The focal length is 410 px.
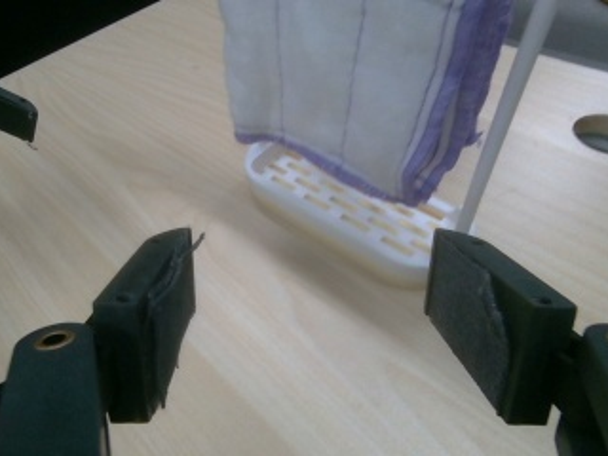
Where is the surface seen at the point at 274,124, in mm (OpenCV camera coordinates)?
(-17, -58, 230)

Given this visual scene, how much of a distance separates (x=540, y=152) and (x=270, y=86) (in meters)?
0.224

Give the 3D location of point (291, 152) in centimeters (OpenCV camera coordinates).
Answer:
(-1.0, -5.8, 32.0)

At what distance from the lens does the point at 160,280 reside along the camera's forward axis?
2.97 inches

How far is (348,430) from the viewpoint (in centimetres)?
21.0

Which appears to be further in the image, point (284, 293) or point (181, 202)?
point (181, 202)

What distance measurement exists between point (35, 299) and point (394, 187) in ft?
0.803

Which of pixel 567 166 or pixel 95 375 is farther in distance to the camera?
pixel 567 166

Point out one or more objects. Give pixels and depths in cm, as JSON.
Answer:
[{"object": "cloth", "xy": [352, 90], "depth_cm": 18.7}]

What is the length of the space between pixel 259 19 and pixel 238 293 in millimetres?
157

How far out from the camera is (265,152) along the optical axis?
30.8 centimetres

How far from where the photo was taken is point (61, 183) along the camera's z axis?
0.335 m

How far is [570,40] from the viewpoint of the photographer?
152.9 cm

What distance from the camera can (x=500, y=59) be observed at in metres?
0.402

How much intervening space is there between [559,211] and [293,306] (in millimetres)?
189

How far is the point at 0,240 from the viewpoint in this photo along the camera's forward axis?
300 mm

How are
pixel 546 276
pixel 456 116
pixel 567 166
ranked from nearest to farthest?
pixel 456 116
pixel 546 276
pixel 567 166

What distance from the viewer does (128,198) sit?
0.321 meters
